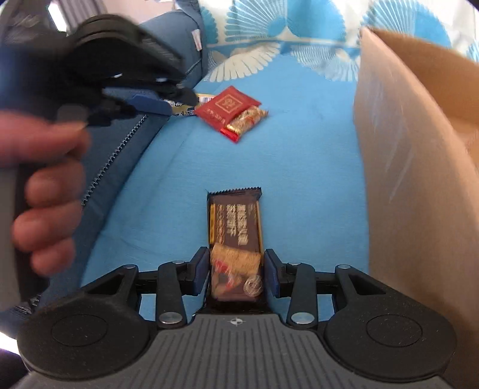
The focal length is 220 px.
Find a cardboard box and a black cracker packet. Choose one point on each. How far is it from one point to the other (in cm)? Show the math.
Cardboard box: at (416, 101), depth ≈ 8.2 cm
Black cracker packet: at (233, 211), depth ≈ 14.9 cm
Difference in the image plane ≈ 11.5 cm
Depth difference = 14.9 - 8.2 = 6.7 cm
Total distance = √(difference in the image plane² + depth difference²) = √(11.5² + 6.7²) = 13.3 cm
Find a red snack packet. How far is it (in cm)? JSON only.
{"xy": [218, 112], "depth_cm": 28.9}
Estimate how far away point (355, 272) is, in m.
0.082
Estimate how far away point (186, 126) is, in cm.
32.0
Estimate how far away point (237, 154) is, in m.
0.261
